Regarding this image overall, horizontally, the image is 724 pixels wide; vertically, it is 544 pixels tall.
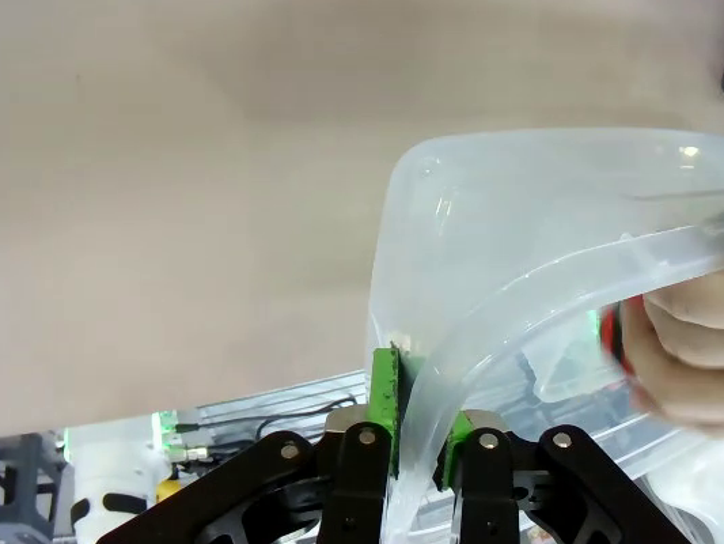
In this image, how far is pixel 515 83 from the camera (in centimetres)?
33.3

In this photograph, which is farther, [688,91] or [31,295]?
[688,91]

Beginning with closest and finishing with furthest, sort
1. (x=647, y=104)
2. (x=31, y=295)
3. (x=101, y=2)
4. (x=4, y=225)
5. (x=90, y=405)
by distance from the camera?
(x=101, y=2), (x=4, y=225), (x=31, y=295), (x=647, y=104), (x=90, y=405)

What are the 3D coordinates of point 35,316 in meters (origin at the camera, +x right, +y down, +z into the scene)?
(-0.269, 0.037, 0.343)

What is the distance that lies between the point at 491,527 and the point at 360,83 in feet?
0.918

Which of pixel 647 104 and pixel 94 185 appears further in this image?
pixel 647 104

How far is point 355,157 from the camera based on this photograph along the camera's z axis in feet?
1.111

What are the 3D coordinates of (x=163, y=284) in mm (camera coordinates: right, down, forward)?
(-155, 10, 363)

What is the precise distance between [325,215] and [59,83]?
211mm

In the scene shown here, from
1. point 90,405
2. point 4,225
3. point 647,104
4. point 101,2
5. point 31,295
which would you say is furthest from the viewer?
point 90,405

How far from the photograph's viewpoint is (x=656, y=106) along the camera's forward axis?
38.1 cm

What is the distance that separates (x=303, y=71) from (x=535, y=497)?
0.267m

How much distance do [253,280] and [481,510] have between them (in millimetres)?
321

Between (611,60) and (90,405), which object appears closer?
(611,60)

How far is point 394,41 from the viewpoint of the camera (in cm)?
29.0

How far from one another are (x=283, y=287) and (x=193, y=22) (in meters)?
0.221

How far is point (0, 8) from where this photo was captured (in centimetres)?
19.8

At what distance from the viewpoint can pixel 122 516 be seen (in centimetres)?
47.3

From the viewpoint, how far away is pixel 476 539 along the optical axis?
8.0 cm

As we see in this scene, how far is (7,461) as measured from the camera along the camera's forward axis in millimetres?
1714

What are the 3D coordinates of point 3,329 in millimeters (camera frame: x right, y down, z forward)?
(-307, 51, 340)

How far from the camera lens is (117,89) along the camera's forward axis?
0.846 ft

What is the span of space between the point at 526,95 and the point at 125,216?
305 mm
